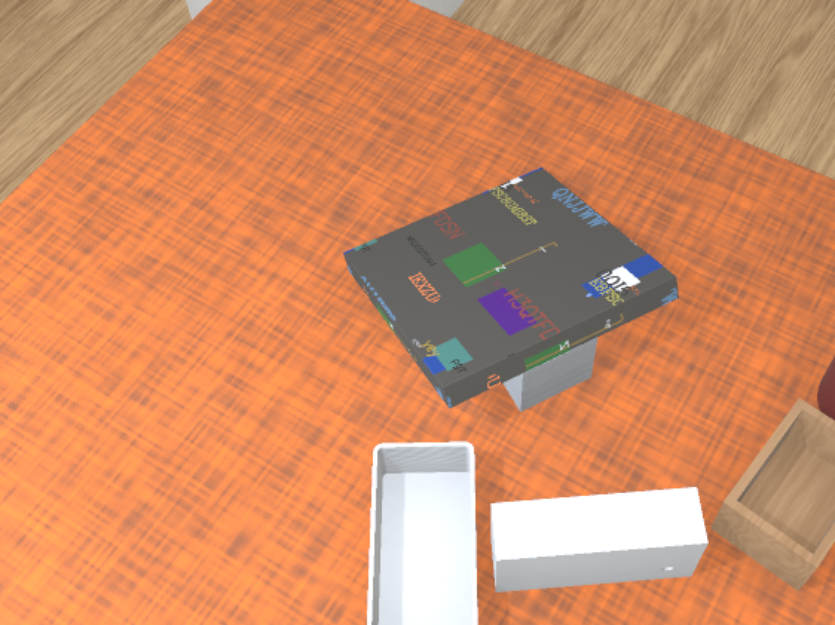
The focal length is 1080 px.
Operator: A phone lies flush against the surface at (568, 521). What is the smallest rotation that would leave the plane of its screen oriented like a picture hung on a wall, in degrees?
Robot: roughly 90 deg
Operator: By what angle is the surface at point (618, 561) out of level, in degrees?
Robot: roughly 90 deg
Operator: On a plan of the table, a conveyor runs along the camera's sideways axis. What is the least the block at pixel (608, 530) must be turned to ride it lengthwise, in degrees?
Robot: roughly 3 deg
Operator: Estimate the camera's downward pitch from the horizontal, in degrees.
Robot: roughly 59 deg
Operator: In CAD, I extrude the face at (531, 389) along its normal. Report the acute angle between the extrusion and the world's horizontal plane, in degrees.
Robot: roughly 0 deg
